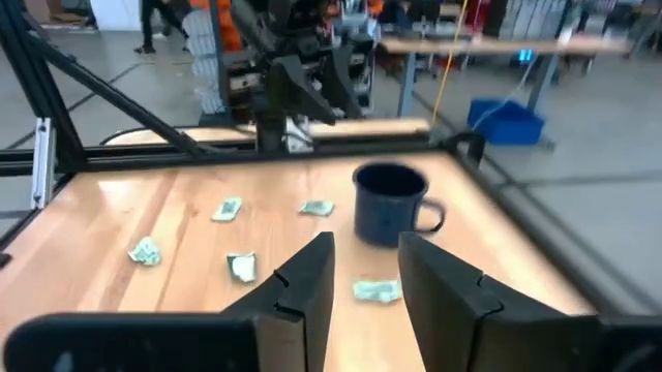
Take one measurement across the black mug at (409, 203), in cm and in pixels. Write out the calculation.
True size ≈ 11.9 cm
Endpoints: (355, 205), (440, 202)
Size in pixels = sqrt((440 - 355)^2 + (205 - 202)^2) = 85 px
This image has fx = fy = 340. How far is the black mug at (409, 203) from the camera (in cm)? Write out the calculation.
Distance = focal length * true size / size in pixels = 340 * 11.9 / 85 = 47.6 cm
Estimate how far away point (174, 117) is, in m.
2.693
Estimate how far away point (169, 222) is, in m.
0.494
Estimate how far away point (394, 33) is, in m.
2.200
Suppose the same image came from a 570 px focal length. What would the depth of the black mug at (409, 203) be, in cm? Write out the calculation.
Distance = focal length * true size / size in pixels = 570 * 11.9 / 85 = 79.8 cm
